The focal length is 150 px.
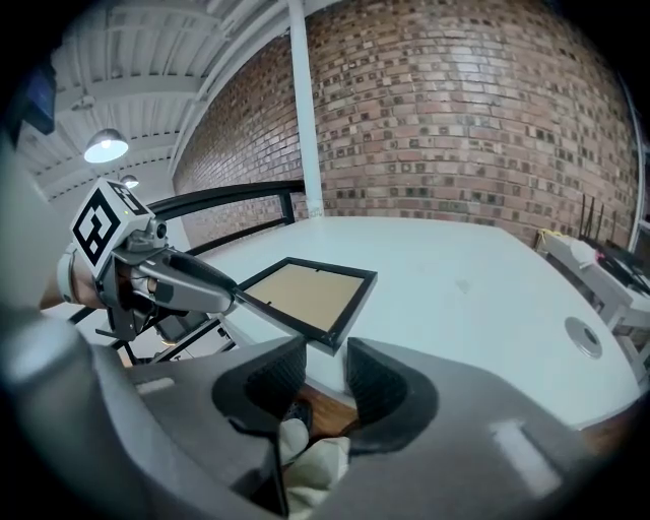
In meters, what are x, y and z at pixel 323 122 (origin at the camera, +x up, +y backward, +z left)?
(0.853, -0.734, 0.018)

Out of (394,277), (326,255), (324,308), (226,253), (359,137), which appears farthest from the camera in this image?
(359,137)

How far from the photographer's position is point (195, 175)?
1.80 meters

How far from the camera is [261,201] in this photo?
50.24 inches

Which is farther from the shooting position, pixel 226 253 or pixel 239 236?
pixel 239 236

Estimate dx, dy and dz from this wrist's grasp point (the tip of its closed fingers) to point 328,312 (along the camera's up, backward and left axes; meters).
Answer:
(0.007, -0.034, -0.009)

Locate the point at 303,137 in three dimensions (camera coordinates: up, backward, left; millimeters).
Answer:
(679, -687, 126)

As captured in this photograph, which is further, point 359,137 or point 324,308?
point 359,137

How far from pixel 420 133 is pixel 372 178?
341mm

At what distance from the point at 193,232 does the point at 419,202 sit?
4.07 meters

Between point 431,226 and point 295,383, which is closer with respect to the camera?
point 295,383

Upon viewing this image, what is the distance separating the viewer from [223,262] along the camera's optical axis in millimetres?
321

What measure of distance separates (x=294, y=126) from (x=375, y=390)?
128.1 cm

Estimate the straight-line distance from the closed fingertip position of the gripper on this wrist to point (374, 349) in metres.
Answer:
0.04

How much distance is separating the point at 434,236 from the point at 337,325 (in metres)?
0.37

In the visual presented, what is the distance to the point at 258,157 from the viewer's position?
108.4cm

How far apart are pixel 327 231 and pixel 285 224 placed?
1.874 feet

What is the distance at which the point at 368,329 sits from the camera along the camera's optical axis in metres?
0.13

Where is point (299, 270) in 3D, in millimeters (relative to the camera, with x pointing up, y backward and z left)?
(-11, -226, 41)

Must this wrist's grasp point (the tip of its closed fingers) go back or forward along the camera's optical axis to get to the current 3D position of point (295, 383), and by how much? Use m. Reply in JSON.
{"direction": "back", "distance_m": 0.019}

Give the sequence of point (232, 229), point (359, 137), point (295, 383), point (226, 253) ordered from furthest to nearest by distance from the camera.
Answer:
point (232, 229), point (359, 137), point (226, 253), point (295, 383)

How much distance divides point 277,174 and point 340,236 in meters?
1.00

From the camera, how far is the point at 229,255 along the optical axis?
0.36 meters

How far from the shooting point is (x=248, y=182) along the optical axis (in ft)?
4.13

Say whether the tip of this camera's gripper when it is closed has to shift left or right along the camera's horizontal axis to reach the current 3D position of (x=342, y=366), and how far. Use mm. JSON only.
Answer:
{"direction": "right", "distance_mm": 20}

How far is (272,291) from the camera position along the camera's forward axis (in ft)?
0.60

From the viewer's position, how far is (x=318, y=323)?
0.423 ft
